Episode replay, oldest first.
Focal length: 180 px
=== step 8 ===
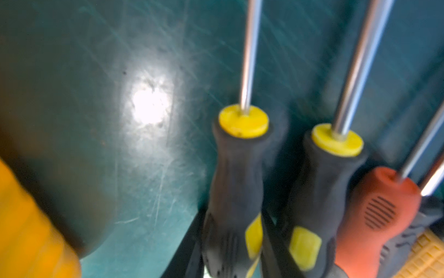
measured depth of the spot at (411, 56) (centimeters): 5
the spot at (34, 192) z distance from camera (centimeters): 9
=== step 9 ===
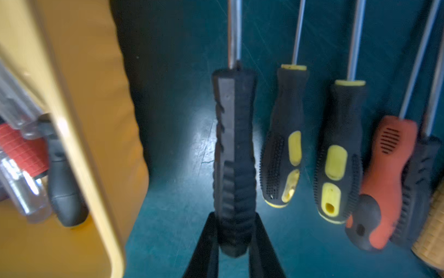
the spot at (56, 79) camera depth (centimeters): 6
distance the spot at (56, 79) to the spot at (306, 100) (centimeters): 12
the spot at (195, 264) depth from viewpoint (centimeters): 6
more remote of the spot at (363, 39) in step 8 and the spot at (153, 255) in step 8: spot at (153, 255) in step 8
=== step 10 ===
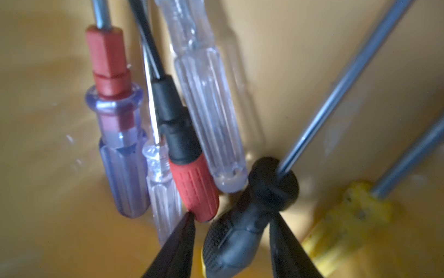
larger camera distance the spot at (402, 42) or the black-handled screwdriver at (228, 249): black-handled screwdriver at (228, 249)
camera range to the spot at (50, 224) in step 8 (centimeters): 9
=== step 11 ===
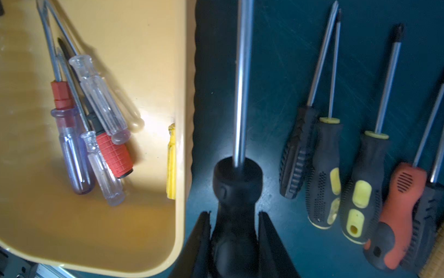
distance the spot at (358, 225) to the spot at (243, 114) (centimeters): 14
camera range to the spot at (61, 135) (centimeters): 17
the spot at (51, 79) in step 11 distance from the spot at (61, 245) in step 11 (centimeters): 14
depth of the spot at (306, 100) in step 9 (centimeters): 12
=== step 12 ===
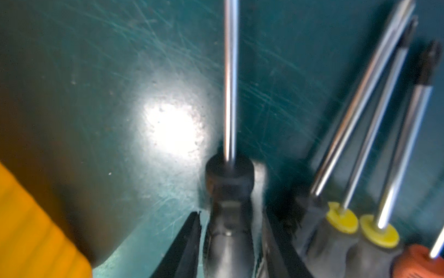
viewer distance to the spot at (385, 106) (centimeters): 6
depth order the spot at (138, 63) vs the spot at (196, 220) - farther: spot at (196, 220)
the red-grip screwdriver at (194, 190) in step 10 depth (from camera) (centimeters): 9
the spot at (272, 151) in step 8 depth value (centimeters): 7
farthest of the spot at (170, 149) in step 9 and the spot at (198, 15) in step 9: spot at (170, 149) in step 9
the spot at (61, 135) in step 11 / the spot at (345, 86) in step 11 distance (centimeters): 25
